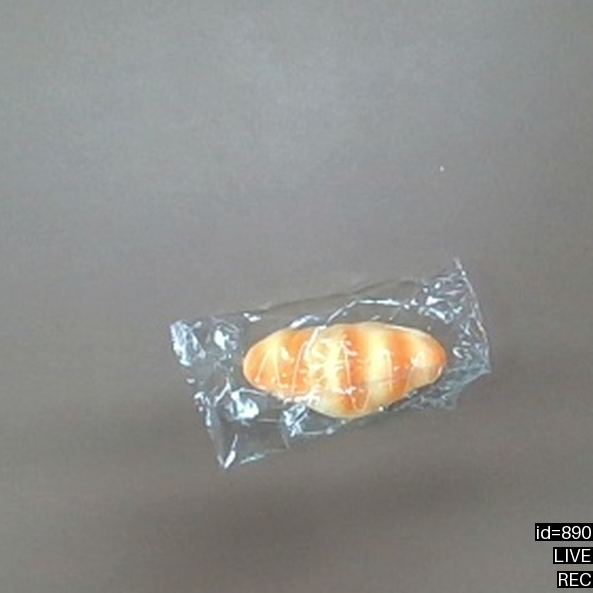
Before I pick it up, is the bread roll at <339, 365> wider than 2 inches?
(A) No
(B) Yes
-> (B) Yes
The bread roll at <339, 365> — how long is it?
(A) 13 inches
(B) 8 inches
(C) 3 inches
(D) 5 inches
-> (D) 5 inches
